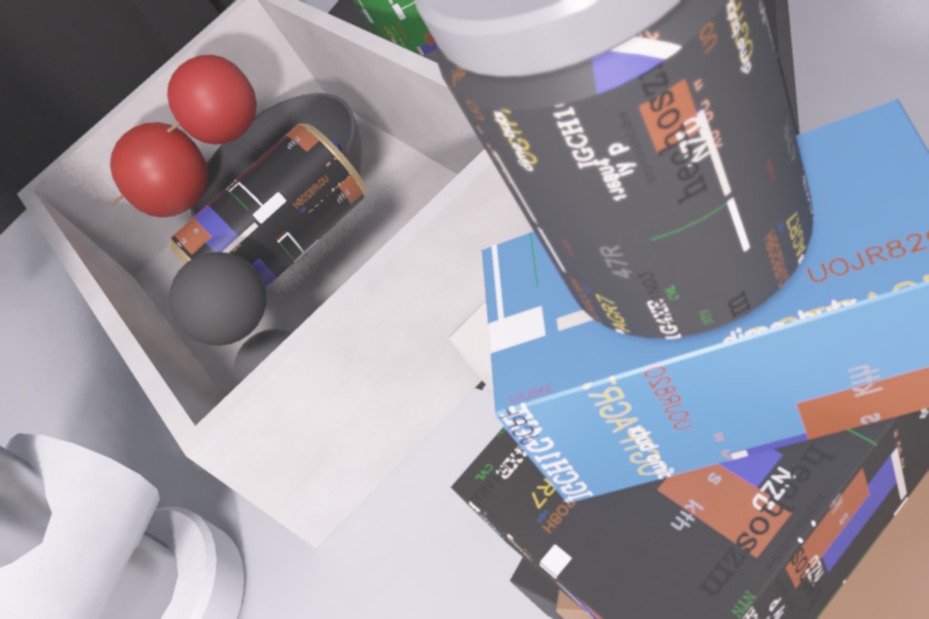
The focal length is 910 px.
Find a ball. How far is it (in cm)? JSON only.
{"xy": [218, 298], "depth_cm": 52.4}
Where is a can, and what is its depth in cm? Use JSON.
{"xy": [277, 205], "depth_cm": 58.3}
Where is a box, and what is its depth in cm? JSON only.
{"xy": [747, 367], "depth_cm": 26.0}
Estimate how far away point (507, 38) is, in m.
0.183
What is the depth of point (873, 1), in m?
0.607
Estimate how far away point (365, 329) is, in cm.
49.1
